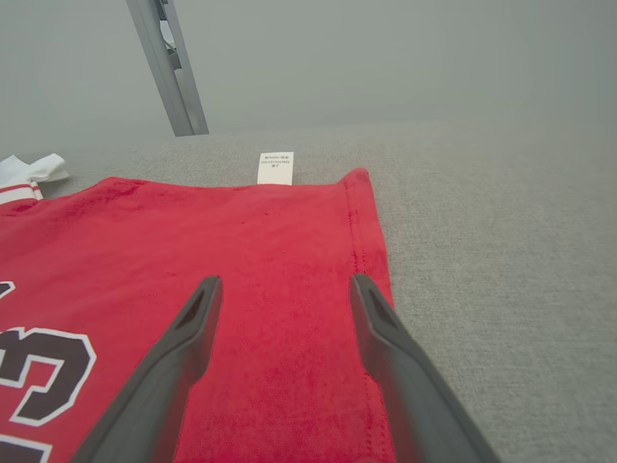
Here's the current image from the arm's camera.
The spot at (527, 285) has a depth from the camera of 6 inches.
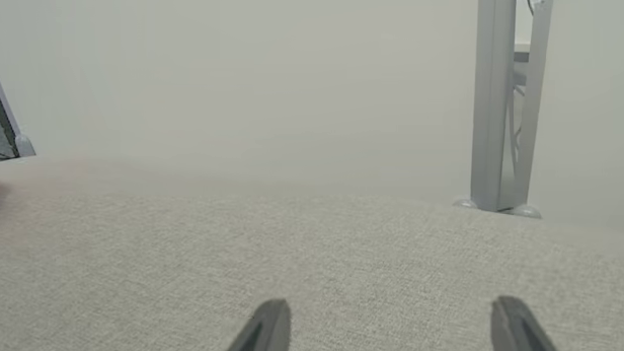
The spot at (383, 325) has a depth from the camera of 8 inches.
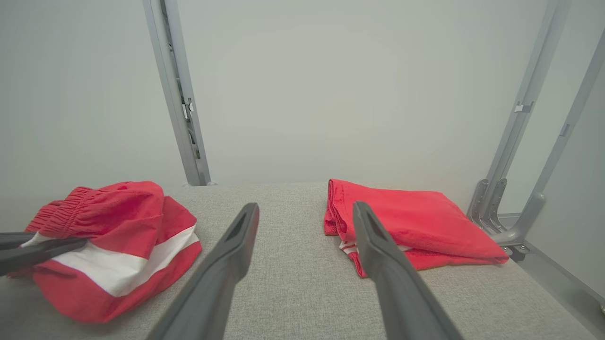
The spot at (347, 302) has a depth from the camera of 9 inches.
